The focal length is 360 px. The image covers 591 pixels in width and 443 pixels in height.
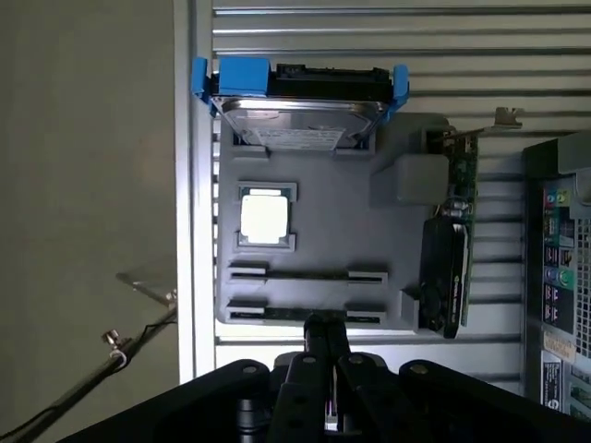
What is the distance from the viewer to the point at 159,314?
1.236 m

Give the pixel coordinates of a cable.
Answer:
(145, 330)

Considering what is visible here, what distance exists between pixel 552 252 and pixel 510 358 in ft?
0.370

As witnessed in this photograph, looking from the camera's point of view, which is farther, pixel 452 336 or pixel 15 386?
pixel 15 386

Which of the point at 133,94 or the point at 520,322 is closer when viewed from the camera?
the point at 520,322

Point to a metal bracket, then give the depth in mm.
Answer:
(505, 118), 224 mm

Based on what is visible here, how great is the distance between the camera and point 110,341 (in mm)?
542

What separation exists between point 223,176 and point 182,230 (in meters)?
0.067

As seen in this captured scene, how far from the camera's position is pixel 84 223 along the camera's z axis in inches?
48.87

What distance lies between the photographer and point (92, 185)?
1.241m

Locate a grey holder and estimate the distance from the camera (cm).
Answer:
(313, 221), 34.4 cm

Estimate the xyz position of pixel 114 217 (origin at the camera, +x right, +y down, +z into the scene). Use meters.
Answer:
(-0.617, -0.028, 1.239)

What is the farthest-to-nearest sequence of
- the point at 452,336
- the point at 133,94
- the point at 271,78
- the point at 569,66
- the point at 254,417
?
the point at 133,94 > the point at 569,66 > the point at 452,336 > the point at 271,78 > the point at 254,417

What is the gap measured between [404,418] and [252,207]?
26.8cm

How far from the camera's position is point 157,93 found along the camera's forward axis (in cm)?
123.6

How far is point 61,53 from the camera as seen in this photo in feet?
4.096

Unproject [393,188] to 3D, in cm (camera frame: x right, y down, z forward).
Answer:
(6.1, -2.3, 22.4)

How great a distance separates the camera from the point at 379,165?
0.343 m

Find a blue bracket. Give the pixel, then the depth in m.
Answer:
[244, 76], 0.191 m

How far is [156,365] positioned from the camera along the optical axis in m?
1.256

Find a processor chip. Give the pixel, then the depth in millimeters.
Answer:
[265,217], 331 millimeters

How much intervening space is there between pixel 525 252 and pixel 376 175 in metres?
0.161
